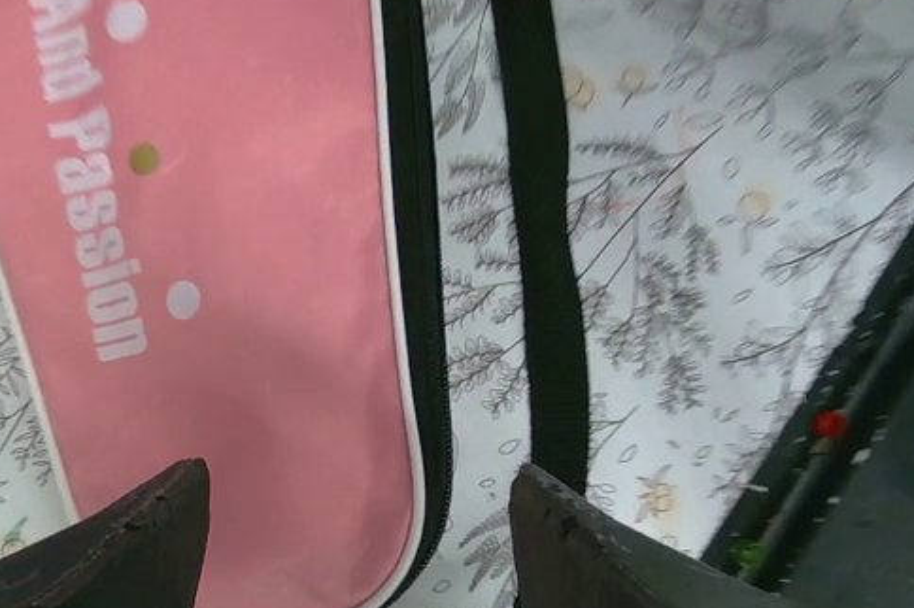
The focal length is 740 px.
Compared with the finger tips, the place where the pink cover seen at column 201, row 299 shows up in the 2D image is higher.
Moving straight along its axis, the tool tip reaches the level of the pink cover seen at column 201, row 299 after 0.062 metres.
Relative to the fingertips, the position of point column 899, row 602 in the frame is lower.
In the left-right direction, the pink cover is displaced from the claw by 0.042 metres left.
